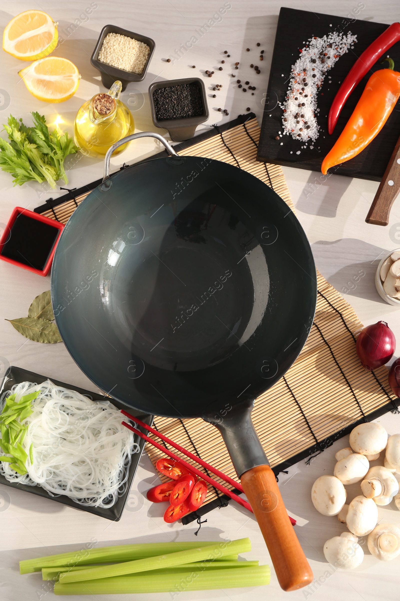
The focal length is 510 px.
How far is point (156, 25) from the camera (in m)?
0.67
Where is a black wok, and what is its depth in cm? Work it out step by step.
Location: (192, 305)
Edge pixels: (123, 139), (300, 586)
Size in pixels = √((300 - 123)² + (586 - 139)²) = 481 px
Actual size ≈ 53.3 cm
Depth = focal length · actual size / size in pixels = 510 · 53.3 / 481 = 56.5 cm
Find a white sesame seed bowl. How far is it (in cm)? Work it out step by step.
Location: (122, 55)
Edge pixels: (90, 60), (153, 50)
Size in pixels = √((153 - 90)² + (60 - 50)²) = 64 px
Actual size ≈ 7.8 cm
Depth = focal length · actual size / size in pixels = 510 · 7.8 / 64 = 62.2 cm
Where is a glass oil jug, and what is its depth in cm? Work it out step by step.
Location: (102, 122)
Edge pixels: (86, 154), (122, 84)
Size in pixels = √((122 - 86)² + (154 - 84)²) = 79 px
Actual size ≈ 9.3 cm
Depth = focal length · actual size / size in pixels = 510 · 9.3 / 79 = 60.0 cm
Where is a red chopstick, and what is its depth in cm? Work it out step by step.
Location: (190, 467)
Edge pixels: (123, 421), (251, 509)
Size in pixels = √((251 - 123)² + (509 - 421)²) = 155 px
Actual size ≈ 18.0 cm
Depth = focal length · actual size / size in pixels = 510 · 18.0 / 155 = 59.2 cm
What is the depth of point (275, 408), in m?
0.64
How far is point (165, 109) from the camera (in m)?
0.62
